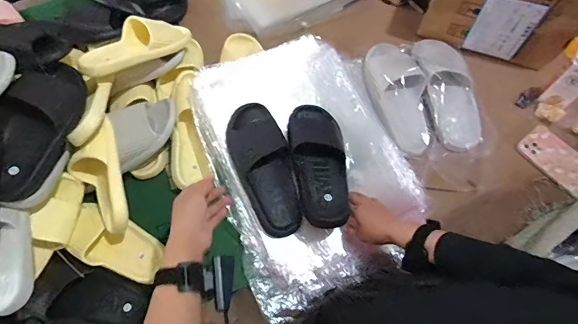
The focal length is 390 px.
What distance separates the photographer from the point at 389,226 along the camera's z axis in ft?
2.05

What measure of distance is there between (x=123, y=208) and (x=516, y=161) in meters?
0.75

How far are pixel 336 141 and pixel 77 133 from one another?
45.9cm

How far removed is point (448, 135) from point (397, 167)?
150 millimetres

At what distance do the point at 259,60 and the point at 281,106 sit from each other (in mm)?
132

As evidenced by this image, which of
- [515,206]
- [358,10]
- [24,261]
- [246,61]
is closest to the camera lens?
[24,261]

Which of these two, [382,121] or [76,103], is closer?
[76,103]

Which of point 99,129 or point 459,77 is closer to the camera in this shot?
point 99,129

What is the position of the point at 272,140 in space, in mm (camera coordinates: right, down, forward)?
(-31, -40, 723)

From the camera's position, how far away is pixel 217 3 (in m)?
0.95

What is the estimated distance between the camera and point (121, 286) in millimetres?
705

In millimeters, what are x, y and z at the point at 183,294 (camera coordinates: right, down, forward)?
(-122, 152, 445)

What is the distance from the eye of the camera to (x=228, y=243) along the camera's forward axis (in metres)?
0.74

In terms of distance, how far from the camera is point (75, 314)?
68.1 cm

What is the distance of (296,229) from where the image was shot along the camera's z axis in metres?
0.71

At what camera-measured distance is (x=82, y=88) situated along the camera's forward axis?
707 mm

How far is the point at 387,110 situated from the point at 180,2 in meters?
0.58

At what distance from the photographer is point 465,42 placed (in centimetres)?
84.3

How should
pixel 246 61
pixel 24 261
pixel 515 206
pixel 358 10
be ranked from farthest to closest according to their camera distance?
pixel 358 10, pixel 246 61, pixel 515 206, pixel 24 261

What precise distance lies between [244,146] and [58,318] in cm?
44.3

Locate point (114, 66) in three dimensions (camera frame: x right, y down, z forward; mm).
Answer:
(-322, -177, 717)

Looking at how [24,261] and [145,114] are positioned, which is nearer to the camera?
[24,261]

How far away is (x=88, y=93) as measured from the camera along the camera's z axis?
0.71m
